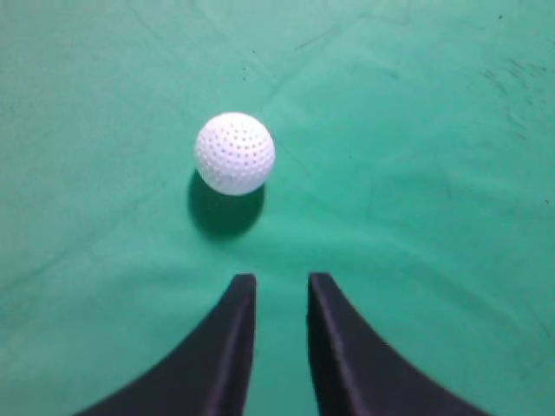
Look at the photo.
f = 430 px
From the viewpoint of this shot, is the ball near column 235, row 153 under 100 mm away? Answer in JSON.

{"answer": false}

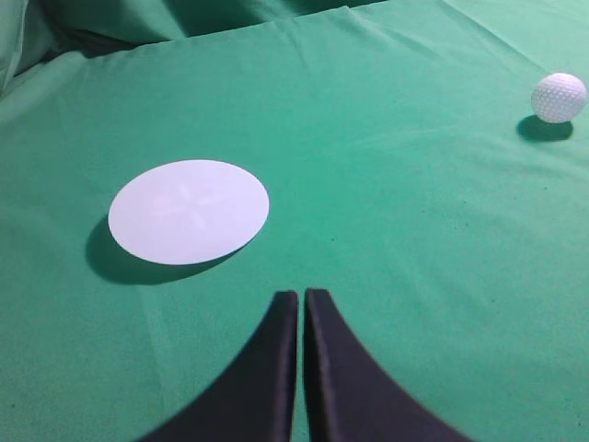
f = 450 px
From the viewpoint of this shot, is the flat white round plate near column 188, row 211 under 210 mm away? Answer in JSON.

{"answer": false}

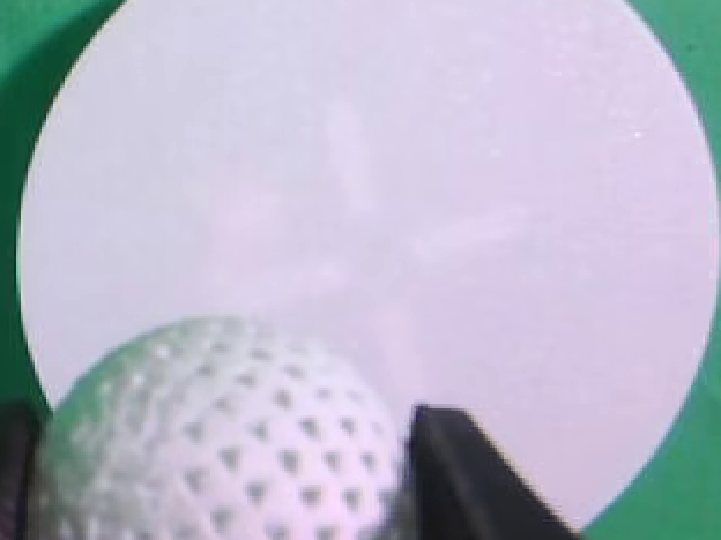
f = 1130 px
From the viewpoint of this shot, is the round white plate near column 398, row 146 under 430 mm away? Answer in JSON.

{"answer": true}

